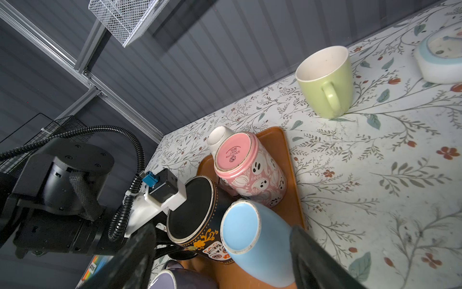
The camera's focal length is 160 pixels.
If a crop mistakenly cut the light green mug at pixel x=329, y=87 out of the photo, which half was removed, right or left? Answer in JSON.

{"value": "right"}

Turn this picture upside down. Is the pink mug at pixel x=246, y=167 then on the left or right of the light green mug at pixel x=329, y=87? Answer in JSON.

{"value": "right"}

